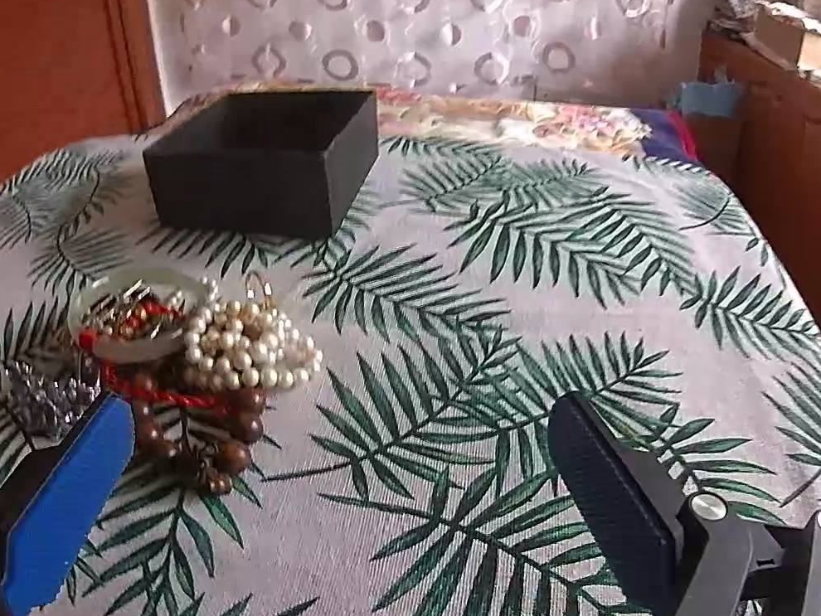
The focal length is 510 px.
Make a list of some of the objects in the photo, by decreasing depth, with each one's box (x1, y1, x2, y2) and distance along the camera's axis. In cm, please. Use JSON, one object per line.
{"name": "black box", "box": [143, 90, 378, 240], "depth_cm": 28.2}
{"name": "white pearl bracelet", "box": [183, 274, 323, 390], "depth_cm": 20.9}

